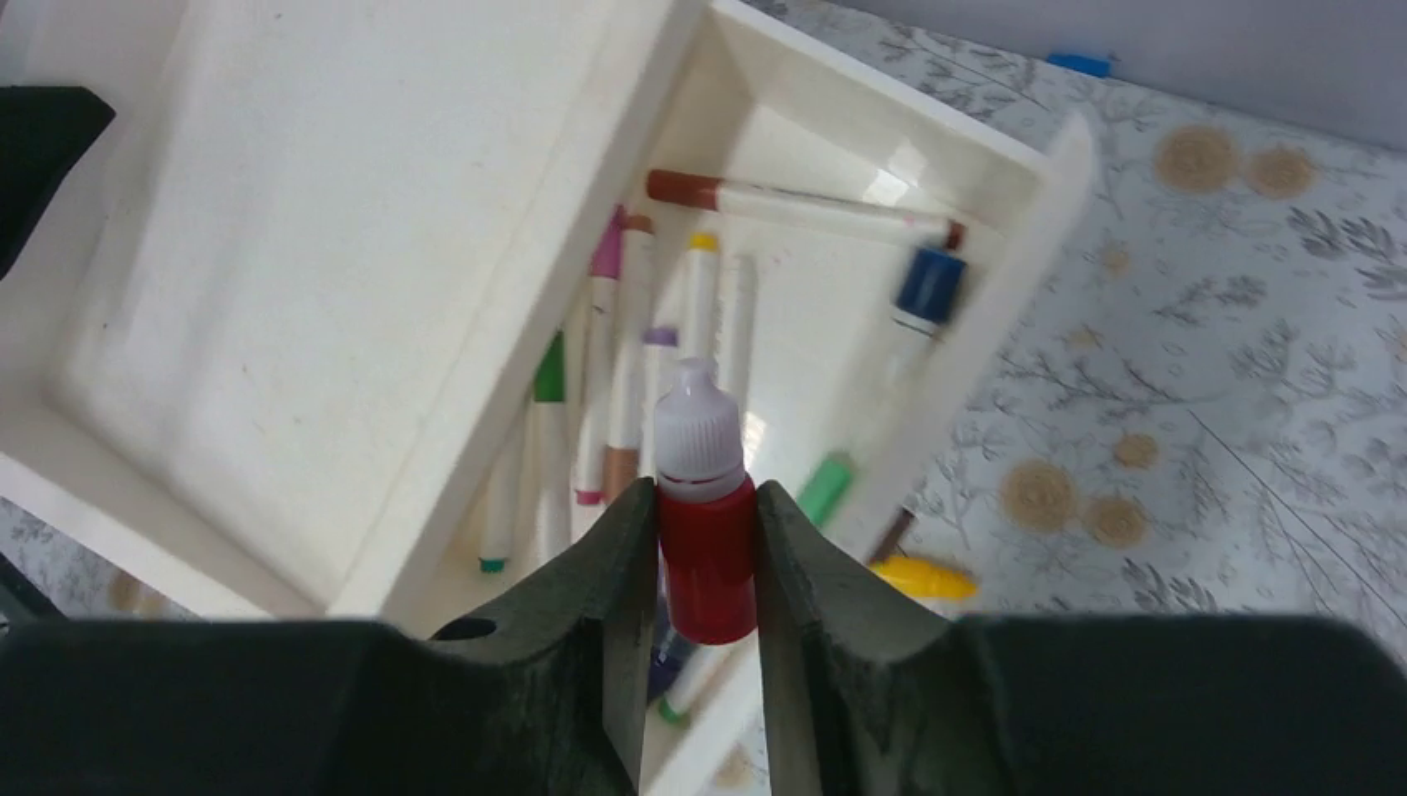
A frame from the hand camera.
Along the image's horizontal, which way should someone push the white cap at x=701, y=471 to move it toward the yellow cap at x=939, y=579, left or right?
Answer: Right
If the wrist camera were rolled a half turn about its viewing axis before the shot, which side of the yellow cap at x=939, y=579 would the white cap at x=701, y=471 appear on, left or right?
Answer: Right
After exchanging the positions of the white cap at x=701, y=471 and the yellow cap at x=939, y=579, would the camera see the yellow cap at x=939, y=579 as the more distant of the two?
Answer: No
